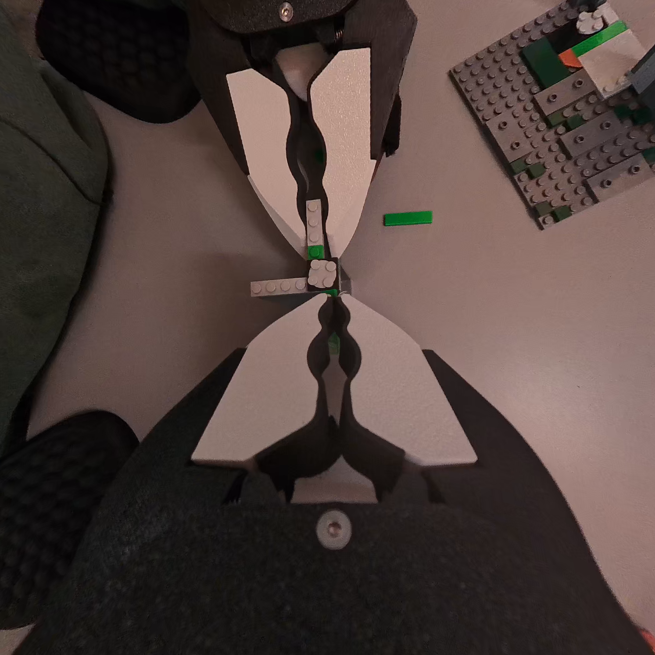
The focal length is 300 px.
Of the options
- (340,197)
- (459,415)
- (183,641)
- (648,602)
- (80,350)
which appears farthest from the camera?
(80,350)

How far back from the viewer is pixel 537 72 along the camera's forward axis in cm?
18.4

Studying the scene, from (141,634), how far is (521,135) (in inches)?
10.46

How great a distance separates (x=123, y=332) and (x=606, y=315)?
13.72 inches

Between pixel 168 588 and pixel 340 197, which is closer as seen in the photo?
pixel 168 588

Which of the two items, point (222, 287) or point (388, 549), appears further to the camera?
point (222, 287)

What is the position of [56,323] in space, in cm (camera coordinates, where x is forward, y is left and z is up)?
(23.6, 21.1, 0.3)

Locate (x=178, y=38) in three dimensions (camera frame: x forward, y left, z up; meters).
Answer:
(0.227, 0.114, 0.224)

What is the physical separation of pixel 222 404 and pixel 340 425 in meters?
0.032

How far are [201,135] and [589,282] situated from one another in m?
0.302

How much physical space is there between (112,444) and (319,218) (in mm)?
228

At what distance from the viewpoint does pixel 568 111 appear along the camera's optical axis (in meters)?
0.181

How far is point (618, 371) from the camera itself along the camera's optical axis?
0.579 ft

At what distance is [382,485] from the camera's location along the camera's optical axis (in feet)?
0.240

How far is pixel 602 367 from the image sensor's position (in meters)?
0.178

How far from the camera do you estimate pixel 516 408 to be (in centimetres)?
18.8

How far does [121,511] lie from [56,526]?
26.6 centimetres

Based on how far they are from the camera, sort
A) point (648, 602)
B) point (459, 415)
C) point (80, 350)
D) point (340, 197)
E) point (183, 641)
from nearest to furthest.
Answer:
1. point (183, 641)
2. point (459, 415)
3. point (340, 197)
4. point (648, 602)
5. point (80, 350)

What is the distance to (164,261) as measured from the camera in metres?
0.244

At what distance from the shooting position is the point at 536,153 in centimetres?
18.6

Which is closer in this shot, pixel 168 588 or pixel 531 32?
pixel 168 588

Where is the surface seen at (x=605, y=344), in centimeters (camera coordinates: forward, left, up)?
(17.8, -17.2, -1.0)

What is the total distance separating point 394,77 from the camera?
12.1 centimetres
